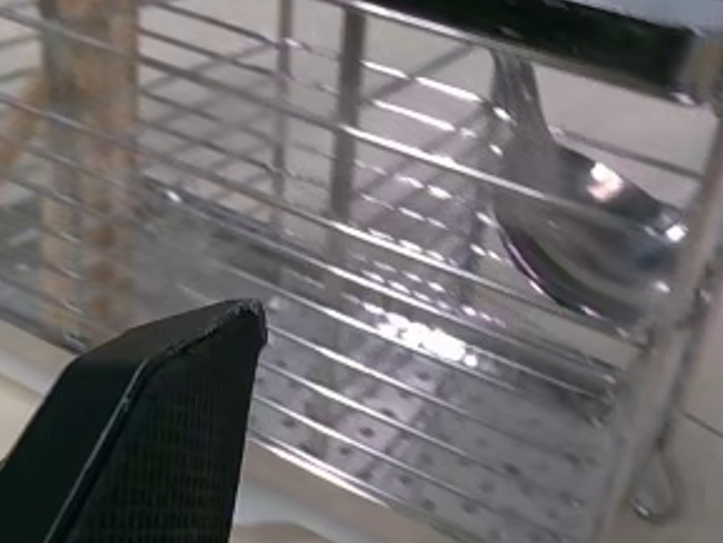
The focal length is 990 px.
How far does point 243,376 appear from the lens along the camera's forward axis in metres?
0.10

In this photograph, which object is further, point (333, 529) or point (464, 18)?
point (333, 529)

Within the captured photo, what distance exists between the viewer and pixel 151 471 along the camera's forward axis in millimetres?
74

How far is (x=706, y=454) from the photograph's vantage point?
11.42 inches

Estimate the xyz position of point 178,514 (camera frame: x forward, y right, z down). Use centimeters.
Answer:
(7.8, -1.4, 1.9)

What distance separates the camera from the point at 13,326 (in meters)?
0.27

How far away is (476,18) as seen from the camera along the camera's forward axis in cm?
14.9

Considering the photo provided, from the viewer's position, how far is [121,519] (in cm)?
6.8

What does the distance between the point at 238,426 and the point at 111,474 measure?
28 mm

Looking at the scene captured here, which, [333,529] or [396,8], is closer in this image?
[396,8]

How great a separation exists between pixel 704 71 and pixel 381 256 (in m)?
0.09

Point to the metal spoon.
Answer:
[529, 156]

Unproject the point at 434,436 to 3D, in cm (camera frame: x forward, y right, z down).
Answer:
(21.9, 1.7, 3.7)

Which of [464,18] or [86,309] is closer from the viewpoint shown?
[464,18]

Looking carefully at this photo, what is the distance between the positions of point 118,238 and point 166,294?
17mm

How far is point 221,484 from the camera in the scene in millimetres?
90

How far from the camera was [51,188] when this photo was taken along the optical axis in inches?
9.63

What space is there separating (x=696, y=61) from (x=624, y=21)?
1.2 cm
